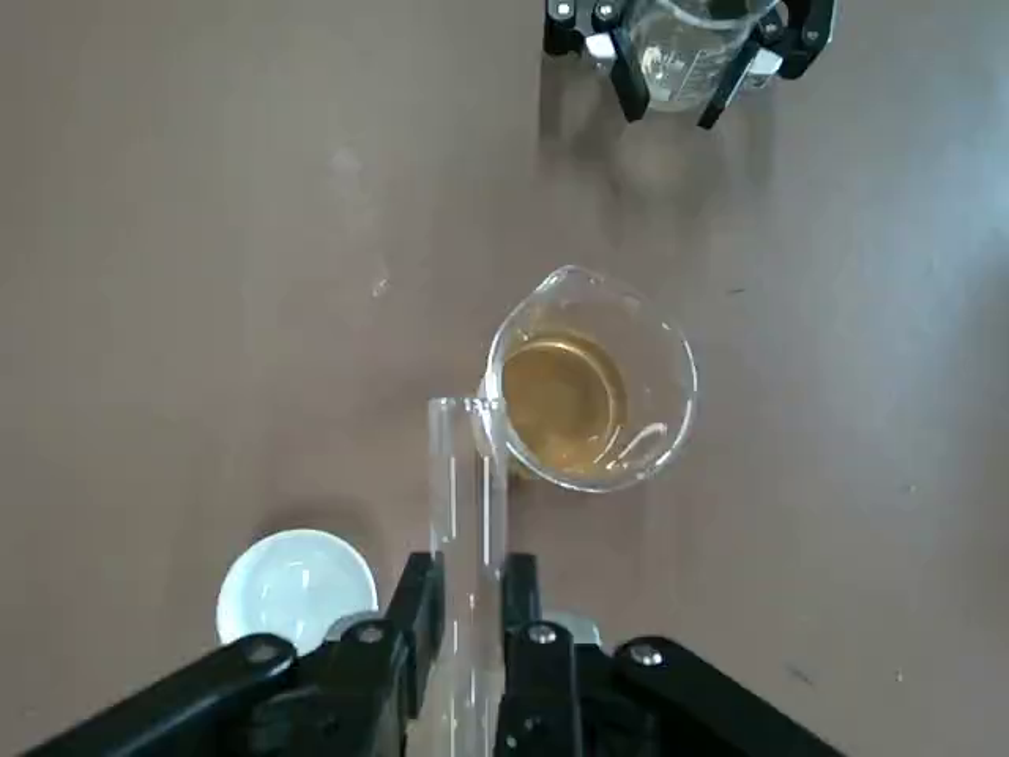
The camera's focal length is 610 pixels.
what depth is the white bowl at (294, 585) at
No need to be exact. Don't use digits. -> twenty-seven centimetres
